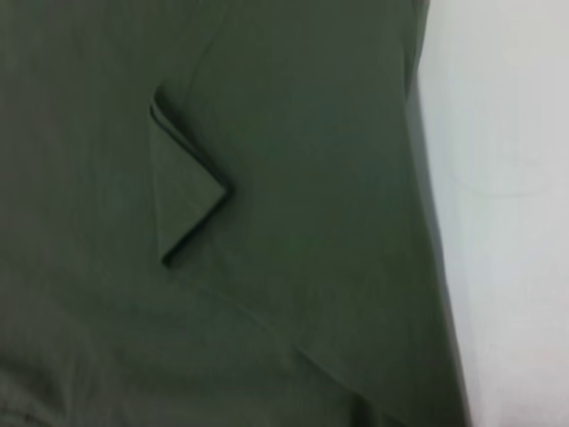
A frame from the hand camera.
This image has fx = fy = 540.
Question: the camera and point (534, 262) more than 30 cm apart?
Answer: No

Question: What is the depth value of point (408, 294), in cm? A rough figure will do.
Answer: Approximately 21 cm

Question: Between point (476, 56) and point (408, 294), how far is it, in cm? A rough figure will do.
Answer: Approximately 10 cm

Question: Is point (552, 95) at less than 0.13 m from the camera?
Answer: No

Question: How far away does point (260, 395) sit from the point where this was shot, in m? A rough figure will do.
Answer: Approximately 0.23 m

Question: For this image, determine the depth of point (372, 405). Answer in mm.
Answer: Approximately 208 mm

